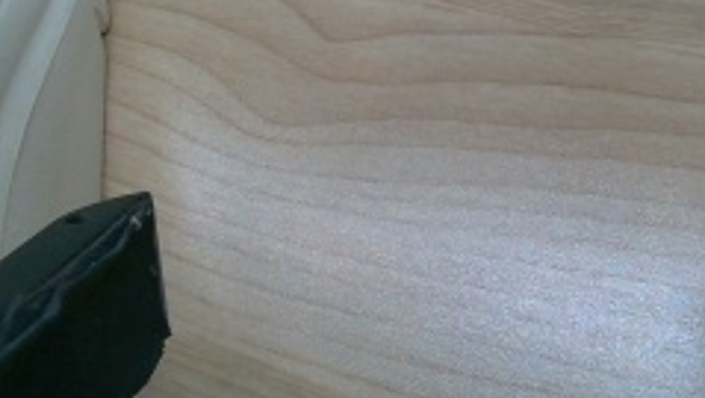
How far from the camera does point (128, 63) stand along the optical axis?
6.56 inches

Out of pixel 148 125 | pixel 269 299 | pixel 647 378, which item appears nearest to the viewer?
pixel 647 378

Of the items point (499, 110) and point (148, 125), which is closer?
point (499, 110)

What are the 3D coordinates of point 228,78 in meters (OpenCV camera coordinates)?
(-0.029, -0.029, 0.156)

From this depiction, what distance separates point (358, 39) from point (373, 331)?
7.0 centimetres

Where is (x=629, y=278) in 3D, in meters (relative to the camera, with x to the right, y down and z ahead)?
(0.050, 0.014, 0.112)

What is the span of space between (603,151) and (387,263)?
0.048 metres

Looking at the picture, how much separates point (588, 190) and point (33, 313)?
0.313 ft

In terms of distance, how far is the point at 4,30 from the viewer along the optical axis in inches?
5.32

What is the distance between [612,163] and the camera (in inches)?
4.79

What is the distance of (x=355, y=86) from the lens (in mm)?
146

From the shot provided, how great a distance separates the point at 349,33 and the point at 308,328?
0.071 metres

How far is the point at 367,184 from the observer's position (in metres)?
0.134

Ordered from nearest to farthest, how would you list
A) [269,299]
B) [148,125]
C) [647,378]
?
[647,378] < [269,299] < [148,125]

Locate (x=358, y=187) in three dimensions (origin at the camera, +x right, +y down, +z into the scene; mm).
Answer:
(2, -3, 134)

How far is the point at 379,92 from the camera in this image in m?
0.143

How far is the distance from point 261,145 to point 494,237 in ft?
0.184

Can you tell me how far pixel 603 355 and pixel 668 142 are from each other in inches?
1.75

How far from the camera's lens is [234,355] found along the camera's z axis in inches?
4.92

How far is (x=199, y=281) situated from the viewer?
13.4cm

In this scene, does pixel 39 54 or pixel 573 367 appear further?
pixel 39 54

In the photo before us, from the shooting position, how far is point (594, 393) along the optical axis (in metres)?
0.105

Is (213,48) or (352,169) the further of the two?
(213,48)
